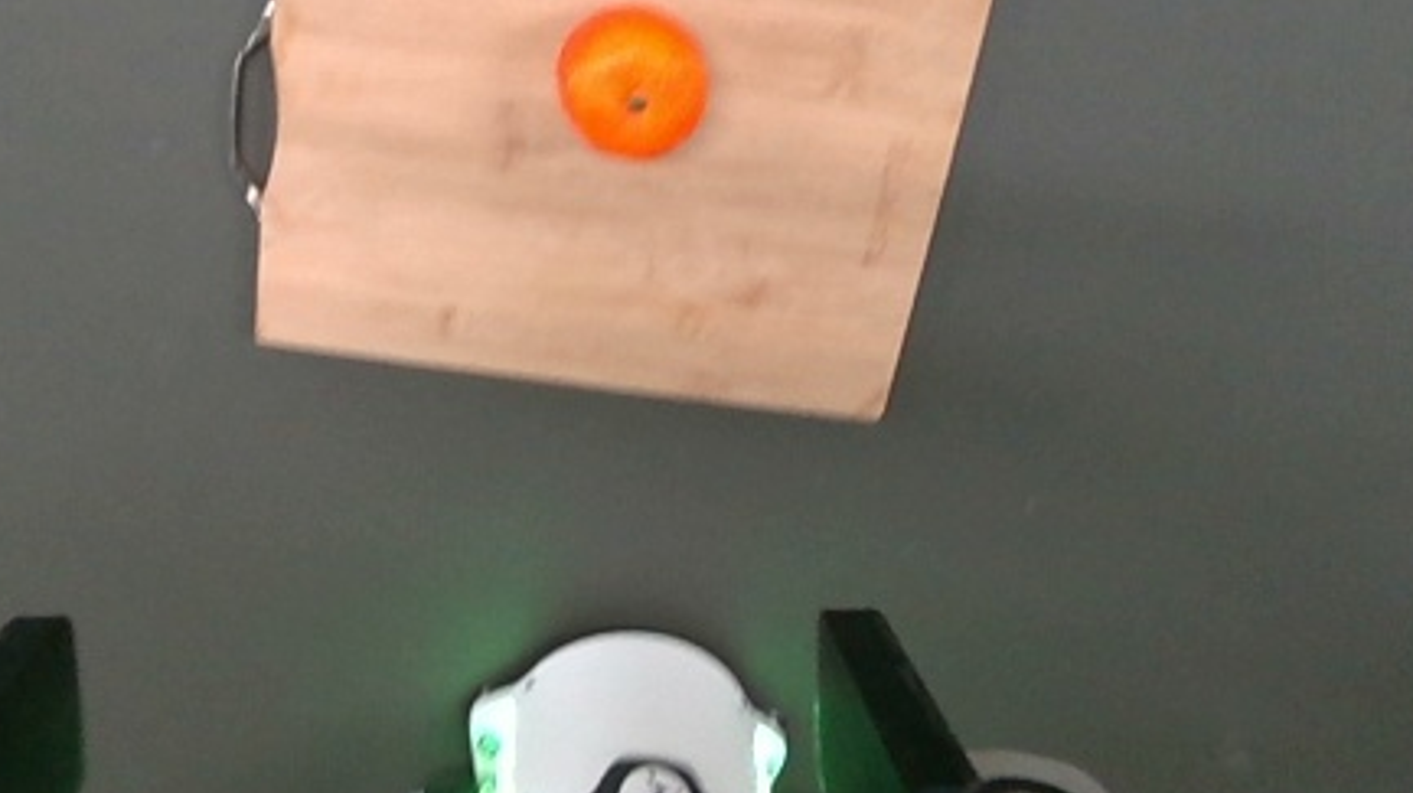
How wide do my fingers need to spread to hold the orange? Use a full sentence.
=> The width of the orange is 0.063 meters.
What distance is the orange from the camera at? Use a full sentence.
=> The scene depth at the orange is 0.542 meters.
